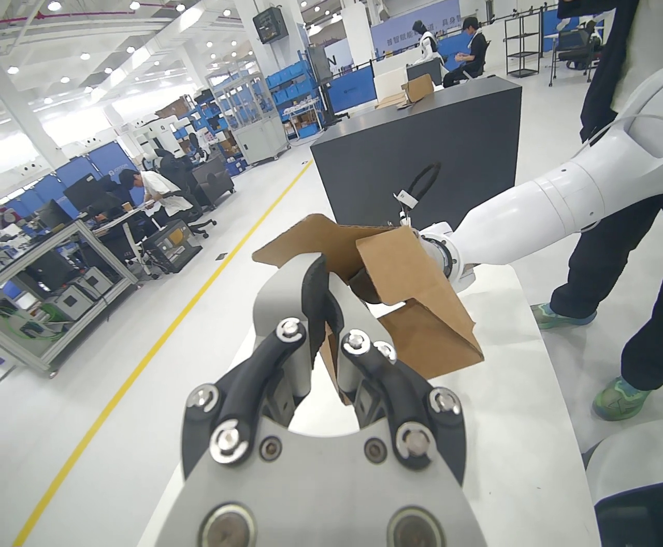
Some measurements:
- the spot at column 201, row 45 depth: 5.3 m.
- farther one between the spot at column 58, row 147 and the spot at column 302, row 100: The spot at column 302, row 100.
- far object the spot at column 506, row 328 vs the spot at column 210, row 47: The spot at column 210, row 47.
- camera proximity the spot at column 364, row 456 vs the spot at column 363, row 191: The spot at column 364, row 456.
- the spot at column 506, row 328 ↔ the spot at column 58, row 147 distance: 6.9 m.
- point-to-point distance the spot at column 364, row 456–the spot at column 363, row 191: 1.1 m.
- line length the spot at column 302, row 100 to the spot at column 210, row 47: 2.5 m.
